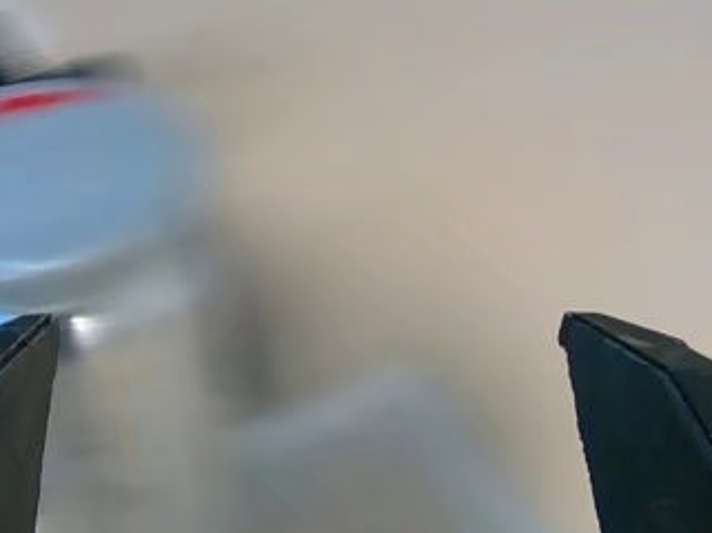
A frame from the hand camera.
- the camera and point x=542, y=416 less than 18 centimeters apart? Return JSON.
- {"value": false}
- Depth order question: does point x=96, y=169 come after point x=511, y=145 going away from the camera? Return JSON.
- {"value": false}
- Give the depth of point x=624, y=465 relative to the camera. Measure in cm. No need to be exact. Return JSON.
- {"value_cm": 11}
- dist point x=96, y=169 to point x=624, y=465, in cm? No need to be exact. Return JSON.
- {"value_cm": 9}
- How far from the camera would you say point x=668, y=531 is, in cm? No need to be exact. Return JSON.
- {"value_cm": 10}
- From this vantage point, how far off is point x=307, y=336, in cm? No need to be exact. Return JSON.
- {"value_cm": 32}
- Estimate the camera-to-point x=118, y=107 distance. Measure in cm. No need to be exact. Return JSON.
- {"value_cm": 15}
